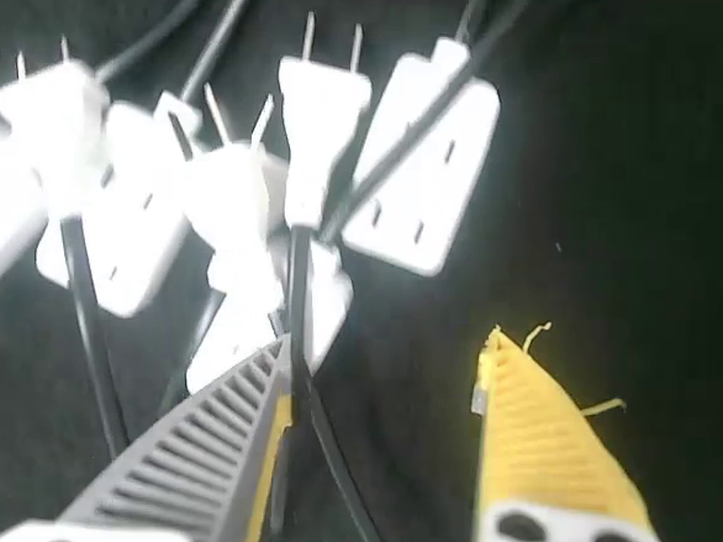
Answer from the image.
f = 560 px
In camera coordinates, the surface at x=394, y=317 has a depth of 170 mm.
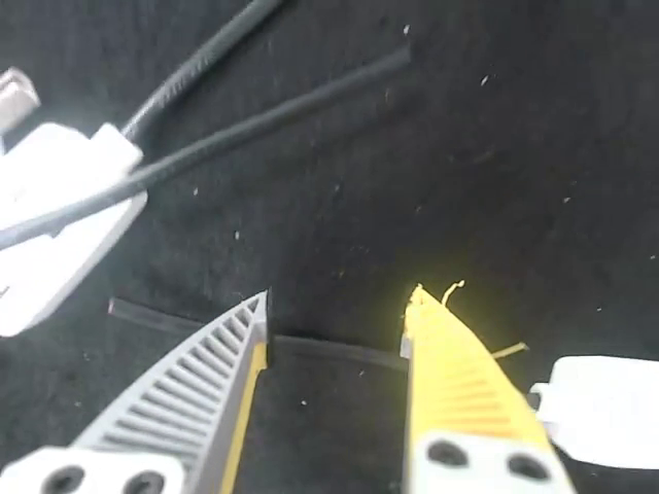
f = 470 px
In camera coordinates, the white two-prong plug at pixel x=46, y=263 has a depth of 115 mm.
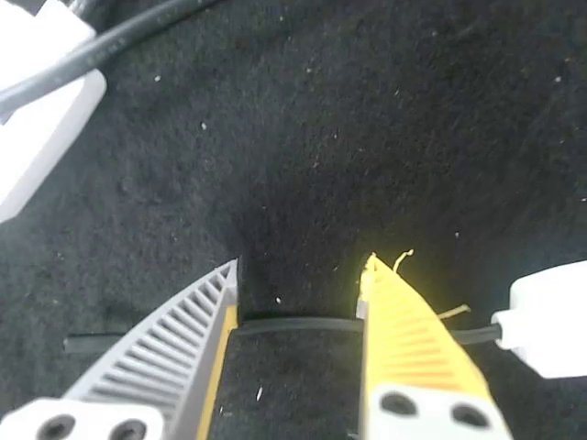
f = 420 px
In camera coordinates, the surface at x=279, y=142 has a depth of 124 mm.
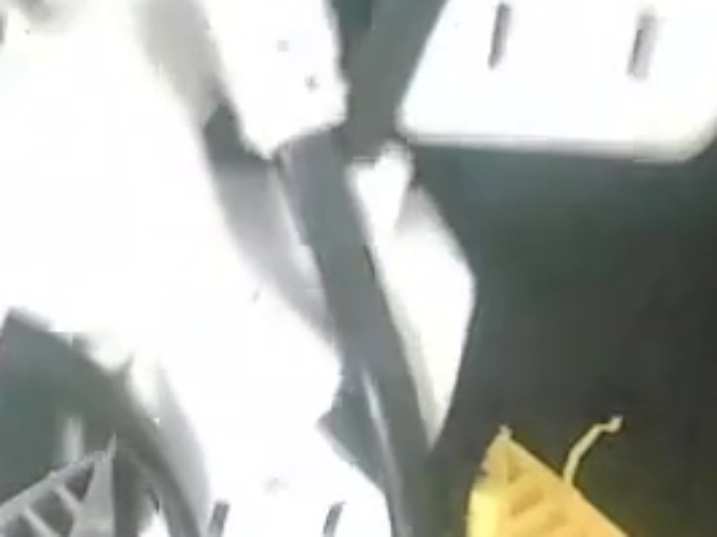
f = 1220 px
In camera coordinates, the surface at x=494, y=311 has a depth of 131 mm.
